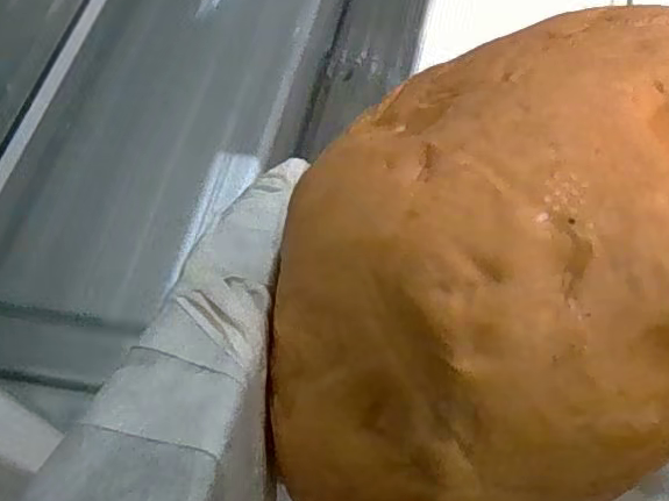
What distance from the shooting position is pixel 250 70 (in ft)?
1.64

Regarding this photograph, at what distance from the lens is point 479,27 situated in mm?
519

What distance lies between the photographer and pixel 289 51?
511 millimetres

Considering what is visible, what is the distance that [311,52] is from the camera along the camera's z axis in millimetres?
512

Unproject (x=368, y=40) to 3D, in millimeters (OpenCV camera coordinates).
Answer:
(24, -142, 518)

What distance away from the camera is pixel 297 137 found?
47.5cm

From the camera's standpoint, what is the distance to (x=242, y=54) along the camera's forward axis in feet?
1.66

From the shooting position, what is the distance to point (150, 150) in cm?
46.0

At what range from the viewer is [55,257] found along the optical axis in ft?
1.37

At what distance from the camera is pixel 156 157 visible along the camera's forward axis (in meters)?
0.46
